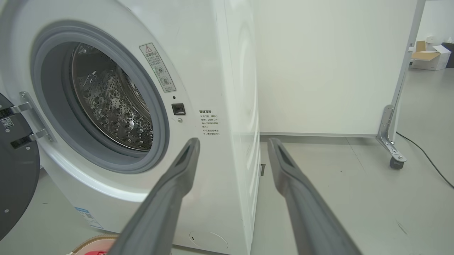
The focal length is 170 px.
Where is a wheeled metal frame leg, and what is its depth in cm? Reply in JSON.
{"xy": [398, 159], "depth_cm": 72.9}
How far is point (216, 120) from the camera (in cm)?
29.4
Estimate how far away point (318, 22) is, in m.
0.712
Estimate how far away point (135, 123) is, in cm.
74.3
